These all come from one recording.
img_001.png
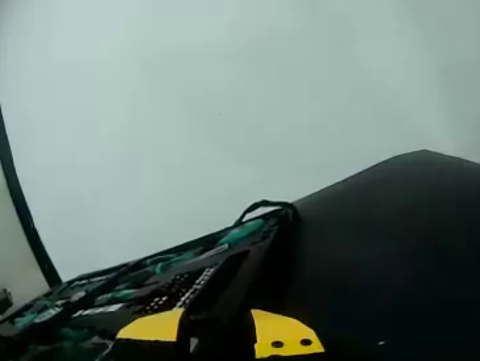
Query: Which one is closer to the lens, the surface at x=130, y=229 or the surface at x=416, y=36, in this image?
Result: The surface at x=416, y=36.
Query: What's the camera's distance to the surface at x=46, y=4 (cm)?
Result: 67.9 centimetres.
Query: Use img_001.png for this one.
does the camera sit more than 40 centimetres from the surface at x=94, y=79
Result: Yes.
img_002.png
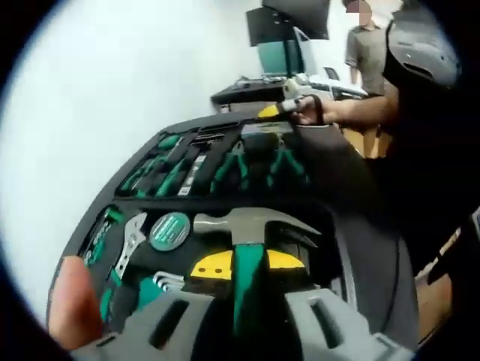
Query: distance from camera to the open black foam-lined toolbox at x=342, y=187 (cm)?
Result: 17.3 centimetres.
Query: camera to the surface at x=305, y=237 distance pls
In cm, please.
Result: 13.2 centimetres.
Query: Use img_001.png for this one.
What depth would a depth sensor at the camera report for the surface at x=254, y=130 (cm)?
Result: 56.0 centimetres.
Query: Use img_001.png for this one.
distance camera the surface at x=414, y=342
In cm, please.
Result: 9.1 centimetres.
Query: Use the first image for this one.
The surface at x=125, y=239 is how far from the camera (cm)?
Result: 72.7 centimetres.
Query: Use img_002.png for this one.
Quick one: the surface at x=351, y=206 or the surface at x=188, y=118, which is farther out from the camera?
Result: The surface at x=188, y=118.
